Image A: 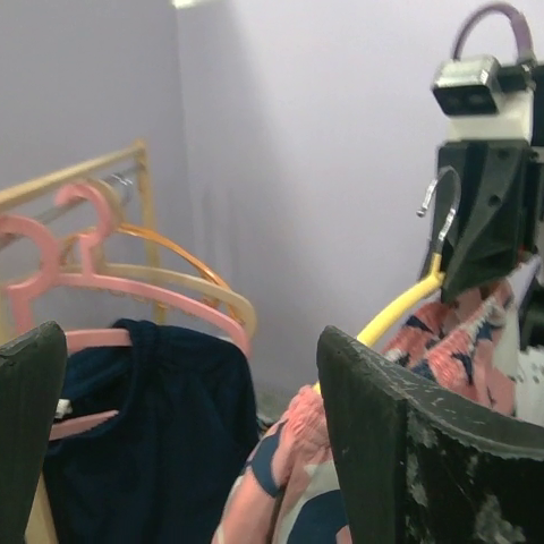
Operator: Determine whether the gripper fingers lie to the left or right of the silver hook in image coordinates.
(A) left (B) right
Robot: (A)
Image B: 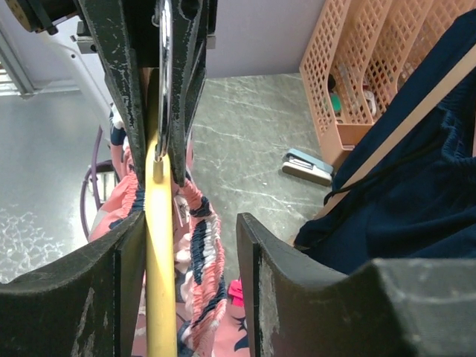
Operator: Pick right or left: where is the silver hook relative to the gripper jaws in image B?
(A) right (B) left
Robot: (B)
